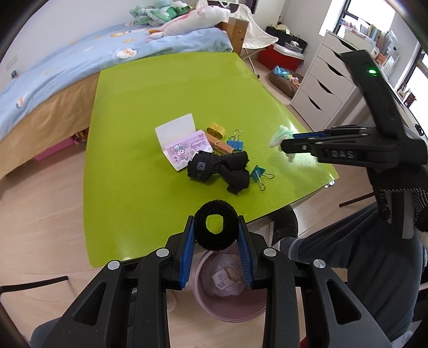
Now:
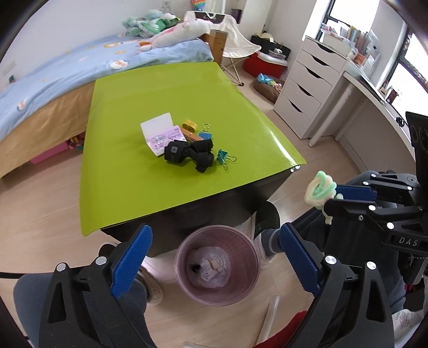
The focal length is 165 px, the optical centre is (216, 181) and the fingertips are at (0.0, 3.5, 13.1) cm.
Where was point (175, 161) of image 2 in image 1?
[201, 179]
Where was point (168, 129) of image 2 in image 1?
[190, 135]
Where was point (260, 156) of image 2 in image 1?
[298, 171]
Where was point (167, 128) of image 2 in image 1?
[189, 133]
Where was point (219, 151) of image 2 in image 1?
[255, 168]
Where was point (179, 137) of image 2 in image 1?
[205, 145]
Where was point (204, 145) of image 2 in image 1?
[240, 162]
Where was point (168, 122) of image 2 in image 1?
[190, 126]
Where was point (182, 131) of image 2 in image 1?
[207, 138]
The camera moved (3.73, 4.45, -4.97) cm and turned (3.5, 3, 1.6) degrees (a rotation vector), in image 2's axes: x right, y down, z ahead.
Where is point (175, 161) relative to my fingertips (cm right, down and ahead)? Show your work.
In image 1: (201, 179)
Lens distortion: small
With the camera's turn undone = (201, 179) rotated by (-3.5, -3, -1.6) degrees = (192, 190)
Disparity in y = 190 - 161 = 29 px
Pixels from centre = 190 - 181 = 9 px
Depth = (focal length * move down - pixels from centre * move ahead) / disparity = (165 * 4.45 - 9 * (-4.97)) / 29 = (734.25 - (-44.73)) / 29 = 778.98 / 29 = 26.9 cm
Right of the camera ~ -6.8 cm
Down from the camera ~ -3.4 cm
Offset = (right, down, depth) - fingertips = (-6.8, -3.4, 26.9) - (0.0, 3.5, 13.1) = (-6.8, -6.9, 13.8) cm
Between the fingers? no
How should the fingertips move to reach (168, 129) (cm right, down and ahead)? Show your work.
In image 1: (190, 135)
Lens distortion: too large to triangulate
Depth ~ 28.5 cm
Right of the camera ~ -8.9 cm
Down from the camera ~ -9.6 cm
Offset = (right, down, depth) - fingertips = (-8.9, -9.6, 28.5) - (0.0, 3.5, 13.1) = (-8.9, -13.1, 15.4) cm
Between the fingers? no
